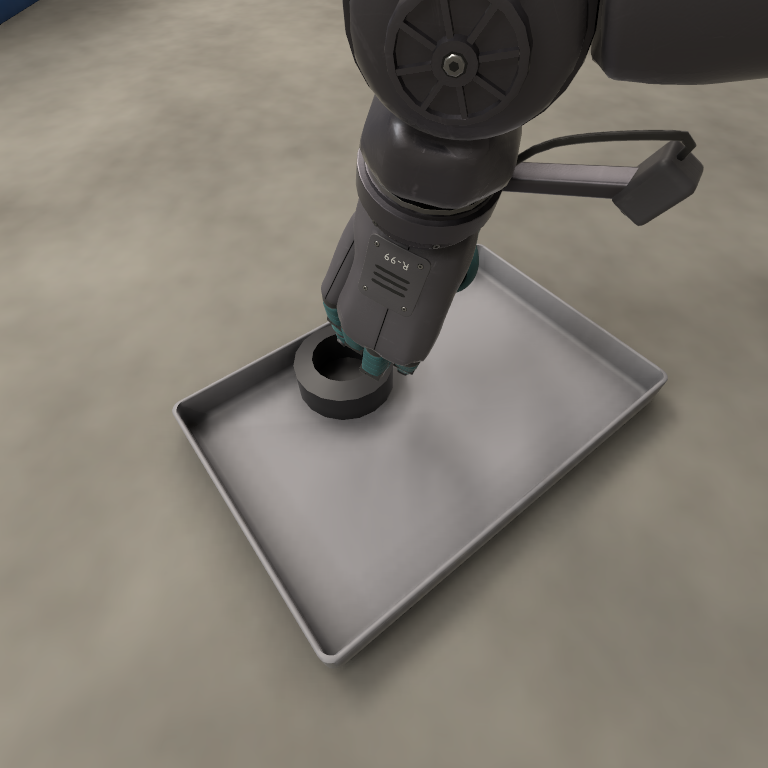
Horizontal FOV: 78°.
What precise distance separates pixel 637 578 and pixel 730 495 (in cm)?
11.4

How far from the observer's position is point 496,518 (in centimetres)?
36.6

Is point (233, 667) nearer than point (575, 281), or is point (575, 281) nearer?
point (233, 667)

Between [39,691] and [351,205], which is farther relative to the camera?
[351,205]

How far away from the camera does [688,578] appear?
34.3 centimetres

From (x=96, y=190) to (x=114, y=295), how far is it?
232mm

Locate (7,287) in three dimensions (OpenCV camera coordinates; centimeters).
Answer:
(-42.7, -10.9, 53.5)

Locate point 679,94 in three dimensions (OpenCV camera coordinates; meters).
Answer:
(0.512, -0.502, 0.817)

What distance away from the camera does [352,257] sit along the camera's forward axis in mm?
259

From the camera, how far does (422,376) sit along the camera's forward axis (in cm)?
45.0

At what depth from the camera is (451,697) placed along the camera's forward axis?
30.1cm

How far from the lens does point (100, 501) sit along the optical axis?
15.02 inches

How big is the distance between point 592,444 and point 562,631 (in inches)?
5.41

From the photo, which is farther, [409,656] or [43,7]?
[43,7]

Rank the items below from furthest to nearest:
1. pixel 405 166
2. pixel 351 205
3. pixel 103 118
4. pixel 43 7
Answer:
pixel 43 7
pixel 103 118
pixel 351 205
pixel 405 166

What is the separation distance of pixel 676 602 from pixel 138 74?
3.725 ft

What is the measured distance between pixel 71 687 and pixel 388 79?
0.389 metres

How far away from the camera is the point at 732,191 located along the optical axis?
0.639m

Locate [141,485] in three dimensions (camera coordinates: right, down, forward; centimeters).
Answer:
(-20.0, 8.4, 39.0)

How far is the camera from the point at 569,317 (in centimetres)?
46.7

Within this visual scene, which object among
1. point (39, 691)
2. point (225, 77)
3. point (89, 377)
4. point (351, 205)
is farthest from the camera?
point (225, 77)

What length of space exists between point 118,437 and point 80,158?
1.726ft

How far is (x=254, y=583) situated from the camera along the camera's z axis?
34.3cm
